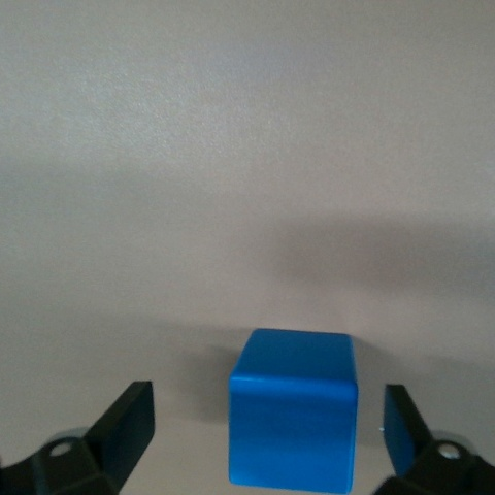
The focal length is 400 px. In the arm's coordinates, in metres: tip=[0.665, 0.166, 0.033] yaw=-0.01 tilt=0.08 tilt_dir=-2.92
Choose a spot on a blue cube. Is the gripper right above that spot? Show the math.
Blue cube: pixel (293, 389)
Where the gripper would land: (273, 394)
Error right in the picture ≈ 0.010 m
Error up in the picture ≈ 0.009 m
Picture right, in the arm's axes = (cos(yaw), sin(yaw)) = (cos(-0.01), sin(-0.01)) = (1.000, -0.010)
Picture up, in the arm's axes = (-sin(yaw), cos(yaw)) = (0.010, 1.000)
Move = error right · picture right + error up · picture up = 0.010 · (1.000, -0.010) + 0.009 · (0.010, 1.000) = (0.010, 0.009) m
Target = tip + move = (0.665, 0.166) + (0.010, 0.009) = (0.675, 0.175) m
Length of the move = √(0.010² + 0.009²) = 0.013 m
Lined up (within 0.02 m)? 0.013 < 0.02, so yes
